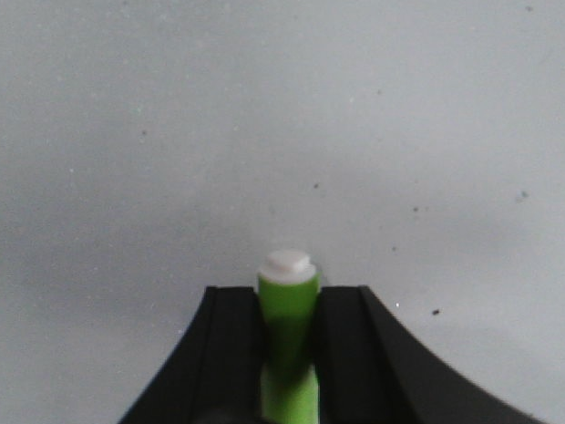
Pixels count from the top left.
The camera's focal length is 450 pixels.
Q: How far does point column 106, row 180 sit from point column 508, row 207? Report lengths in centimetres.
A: Close to 11.2 cm.
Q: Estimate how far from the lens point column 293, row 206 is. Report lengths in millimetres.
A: That's 126 mm.
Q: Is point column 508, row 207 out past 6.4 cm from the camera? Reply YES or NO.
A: YES.
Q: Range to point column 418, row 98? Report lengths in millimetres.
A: Its depth is about 121 mm.
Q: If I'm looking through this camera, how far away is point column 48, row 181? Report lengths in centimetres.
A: Roughly 12.4 cm from the viewpoint.
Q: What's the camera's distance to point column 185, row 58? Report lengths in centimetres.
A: 11.8 cm.
